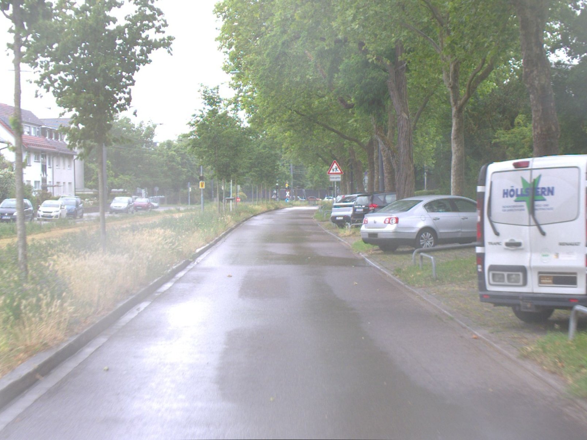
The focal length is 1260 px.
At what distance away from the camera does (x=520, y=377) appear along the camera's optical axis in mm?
11014

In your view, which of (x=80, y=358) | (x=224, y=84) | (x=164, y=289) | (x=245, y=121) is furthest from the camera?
(x=245, y=121)

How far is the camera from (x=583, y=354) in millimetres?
11177

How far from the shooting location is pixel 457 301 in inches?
722

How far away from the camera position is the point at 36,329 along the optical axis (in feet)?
39.3

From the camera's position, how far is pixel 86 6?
21.1 metres

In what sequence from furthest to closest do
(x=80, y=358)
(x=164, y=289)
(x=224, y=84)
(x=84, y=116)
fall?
1. (x=224, y=84)
2. (x=84, y=116)
3. (x=164, y=289)
4. (x=80, y=358)

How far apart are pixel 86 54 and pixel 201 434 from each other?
14759 mm

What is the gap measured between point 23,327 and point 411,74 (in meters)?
38.9

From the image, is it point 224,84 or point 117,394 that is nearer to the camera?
point 117,394

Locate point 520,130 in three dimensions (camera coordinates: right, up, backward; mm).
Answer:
(8595, 3375, -47702)

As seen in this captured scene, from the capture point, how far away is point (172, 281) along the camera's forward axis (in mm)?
19824

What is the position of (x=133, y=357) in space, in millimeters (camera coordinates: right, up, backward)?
(-1514, -1296, -11884)

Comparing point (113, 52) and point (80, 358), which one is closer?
point (80, 358)

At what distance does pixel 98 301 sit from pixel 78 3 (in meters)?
9.00

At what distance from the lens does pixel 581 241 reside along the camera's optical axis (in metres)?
13.4

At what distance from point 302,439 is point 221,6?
57.5m

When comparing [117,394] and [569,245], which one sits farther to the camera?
[569,245]

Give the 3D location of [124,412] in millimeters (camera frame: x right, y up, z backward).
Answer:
(-1205, -1364, -8958)

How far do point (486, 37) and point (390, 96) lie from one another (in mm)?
19363

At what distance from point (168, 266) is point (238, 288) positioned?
2.46 meters

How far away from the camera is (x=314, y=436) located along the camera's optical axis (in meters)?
8.18

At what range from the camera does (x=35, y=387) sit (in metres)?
9.78
